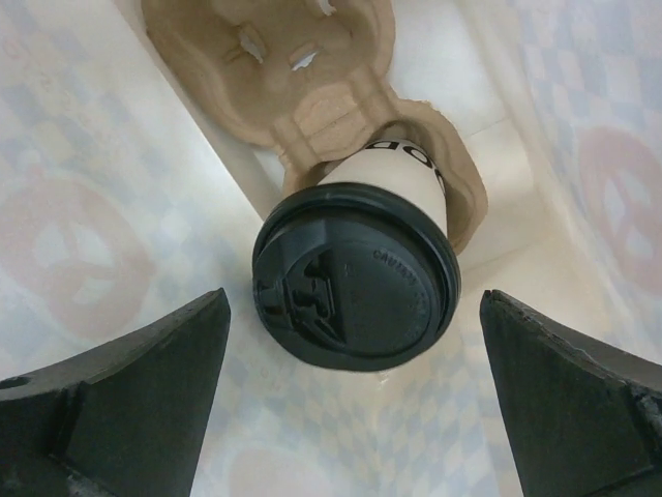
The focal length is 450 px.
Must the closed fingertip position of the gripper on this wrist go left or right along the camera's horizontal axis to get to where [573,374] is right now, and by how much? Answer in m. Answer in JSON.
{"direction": "right", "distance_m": 0.039}

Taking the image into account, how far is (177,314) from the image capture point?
0.121 meters

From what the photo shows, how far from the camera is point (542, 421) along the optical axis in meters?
0.098

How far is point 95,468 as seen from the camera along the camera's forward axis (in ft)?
0.253

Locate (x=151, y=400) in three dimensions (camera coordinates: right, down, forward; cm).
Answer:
(-3.8, 3.2, 9.7)

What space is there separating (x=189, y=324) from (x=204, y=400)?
2.6 centimetres

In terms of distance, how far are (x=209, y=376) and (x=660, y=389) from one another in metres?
0.110

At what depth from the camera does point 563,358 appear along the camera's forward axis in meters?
0.088

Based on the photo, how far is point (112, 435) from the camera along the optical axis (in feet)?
0.268

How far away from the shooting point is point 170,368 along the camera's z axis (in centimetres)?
10.6

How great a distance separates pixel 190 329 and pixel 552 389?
88 mm

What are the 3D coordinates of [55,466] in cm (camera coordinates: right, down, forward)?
(-4.0, 3.2, 6.8)

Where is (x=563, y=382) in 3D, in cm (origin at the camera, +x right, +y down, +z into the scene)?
(4.8, 2.7, 8.8)

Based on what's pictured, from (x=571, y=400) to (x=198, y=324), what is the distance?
0.302ft

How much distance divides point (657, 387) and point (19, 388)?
3.96 inches

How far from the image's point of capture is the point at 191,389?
11.9 centimetres

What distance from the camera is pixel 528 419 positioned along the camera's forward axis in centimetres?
10.7

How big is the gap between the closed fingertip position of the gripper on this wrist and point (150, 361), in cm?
7.0

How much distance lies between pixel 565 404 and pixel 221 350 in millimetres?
100

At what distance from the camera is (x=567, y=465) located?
0.087m
